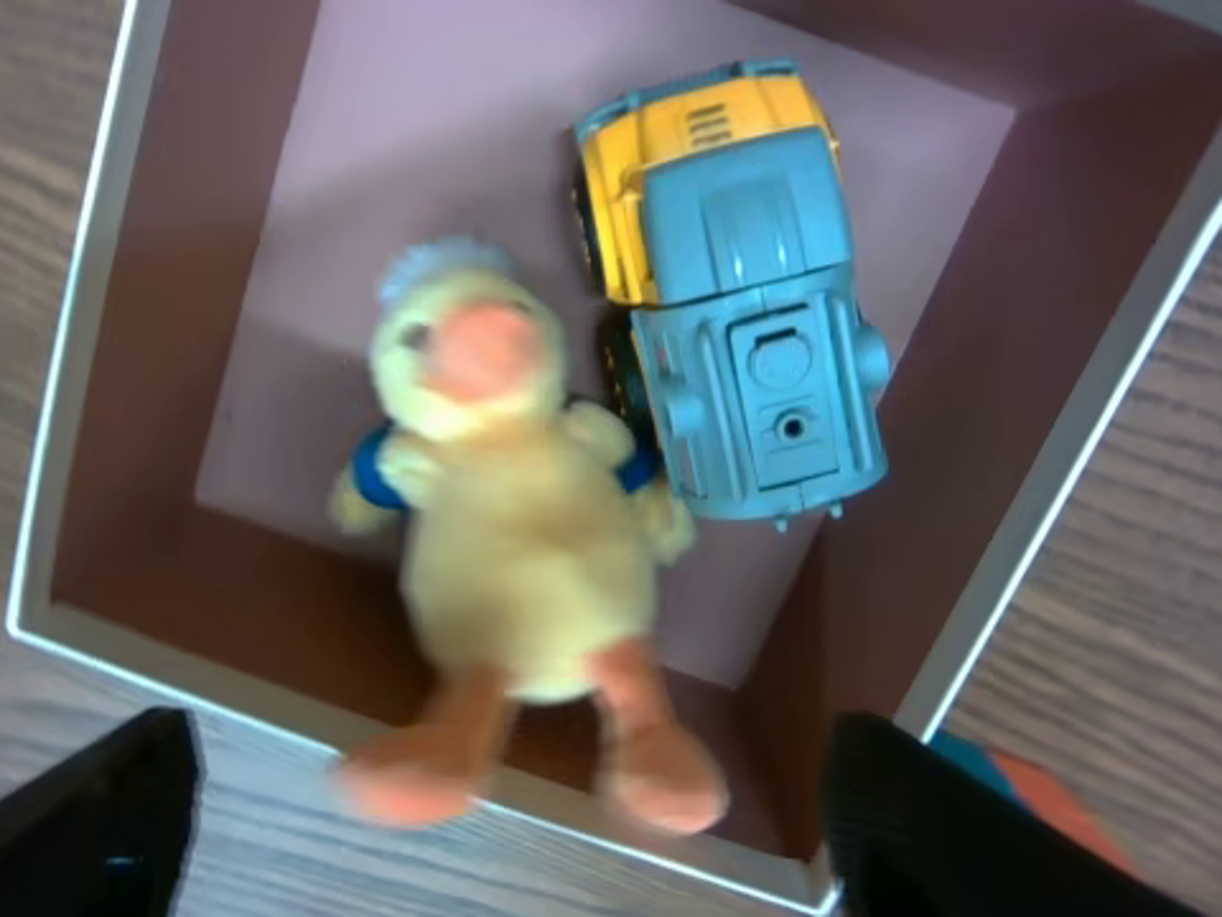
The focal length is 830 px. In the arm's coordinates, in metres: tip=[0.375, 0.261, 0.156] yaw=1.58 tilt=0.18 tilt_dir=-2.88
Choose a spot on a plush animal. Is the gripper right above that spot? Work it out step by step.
Plush animal: at (551, 520)
Where the gripper would land: (519, 489)
Gap right in the image ≈ 0.008 m
Gap up in the image ≈ -0.006 m
Image right, in the arm's axes = (cos(yaw), sin(yaw)) = (cos(1.58), sin(1.58)) = (-0.009, 1.000)
Image up, in the arm's axes = (-sin(yaw), cos(yaw)) = (-1.000, -0.009)
Move = gap right × image right + gap up × image up = 0.008 × (-0.009, 1.000) + (-0.006) × (-1.000, -0.009) = (0.006, 0.008) m
New position = tip + move = (0.375, 0.261) + (0.006, 0.008) = (0.381, 0.269) m
Length of the move = √(0.006² + 0.008²) = 0.010 m
Lined up (within 0.02 m)? 0.010 < 0.02, so yes
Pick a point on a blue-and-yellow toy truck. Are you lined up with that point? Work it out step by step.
Blue-and-yellow toy truck: at (744, 357)
Where the gripper would land: (519, 489)
Gap right in the image ≈ 0.047 m
Gap up in the image ≈ 0.034 m
Image right, in the arm's axes = (cos(yaw), sin(yaw)) = (cos(1.58), sin(1.58)) = (-0.009, 1.000)
Image up, in the arm's axes = (-sin(yaw), cos(yaw)) = (-1.000, -0.009)
Move = gap right × image right + gap up × image up = 0.047 × (-0.009, 1.000) + 0.034 × (-1.000, -0.009) = (-0.034, 0.047) m
New position = tip + move = (0.375, 0.261) + (-0.034, 0.047) = (0.341, 0.308) m
Length of the move = √((-0.034)² + 0.047²) = 0.058 m
Lined up (within 0.02 m)? 0.058 ≥ 0.02, so no
